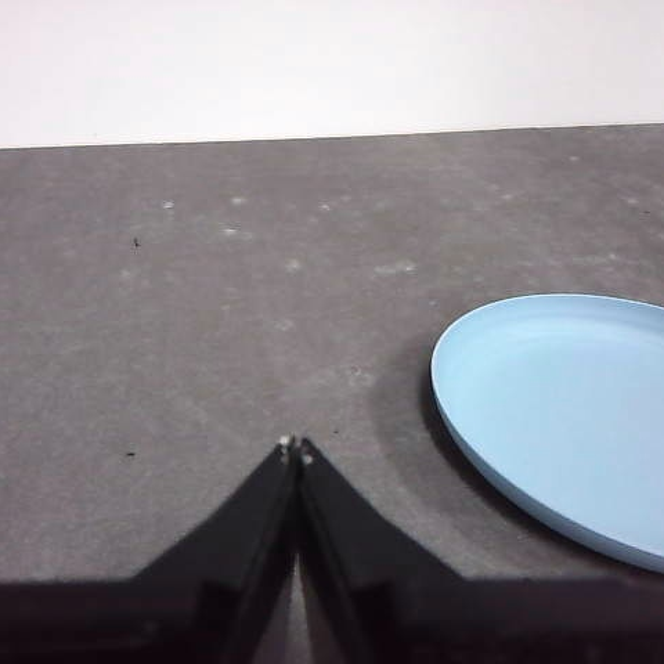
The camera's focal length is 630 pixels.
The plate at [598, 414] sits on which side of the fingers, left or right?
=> Right
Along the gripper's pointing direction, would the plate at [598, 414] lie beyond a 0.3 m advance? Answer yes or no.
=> No
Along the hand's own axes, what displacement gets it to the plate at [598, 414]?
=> Right: 0.155 m / down: 0.081 m / forward: 0.174 m
